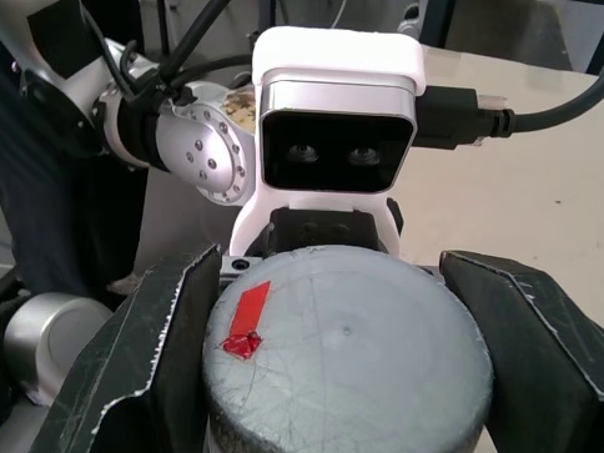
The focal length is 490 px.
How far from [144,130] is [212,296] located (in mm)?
229

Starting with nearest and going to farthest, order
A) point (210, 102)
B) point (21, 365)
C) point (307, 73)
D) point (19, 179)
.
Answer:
1. point (307, 73)
2. point (210, 102)
3. point (21, 365)
4. point (19, 179)

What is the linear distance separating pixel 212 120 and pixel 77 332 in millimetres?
240

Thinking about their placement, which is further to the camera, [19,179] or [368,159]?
[19,179]

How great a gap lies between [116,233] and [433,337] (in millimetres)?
930

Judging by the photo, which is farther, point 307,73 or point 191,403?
point 307,73

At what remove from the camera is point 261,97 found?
0.421 feet

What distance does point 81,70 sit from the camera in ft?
0.98

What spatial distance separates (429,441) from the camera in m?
0.07

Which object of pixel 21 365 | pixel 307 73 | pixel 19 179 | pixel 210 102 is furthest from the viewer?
pixel 19 179

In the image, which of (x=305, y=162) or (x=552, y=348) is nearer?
(x=552, y=348)

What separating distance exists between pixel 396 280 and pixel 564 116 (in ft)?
0.33

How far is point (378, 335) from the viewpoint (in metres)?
0.08

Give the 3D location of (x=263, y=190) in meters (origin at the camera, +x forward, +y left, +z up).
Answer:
(0.154, 0.012, 0.011)

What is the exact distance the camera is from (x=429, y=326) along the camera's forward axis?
3.25 inches

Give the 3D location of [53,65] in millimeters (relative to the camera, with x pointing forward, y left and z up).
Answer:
(282, 146, 94)

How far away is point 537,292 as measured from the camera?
0.07 metres

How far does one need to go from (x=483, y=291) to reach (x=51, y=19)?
0.28 metres

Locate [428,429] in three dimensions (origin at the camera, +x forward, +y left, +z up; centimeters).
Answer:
(7.0, -1.8, -2.9)

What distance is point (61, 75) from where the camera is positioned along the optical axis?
0.29 m

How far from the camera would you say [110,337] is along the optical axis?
2.63 inches

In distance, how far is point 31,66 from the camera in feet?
0.91

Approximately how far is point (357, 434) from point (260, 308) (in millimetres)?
27
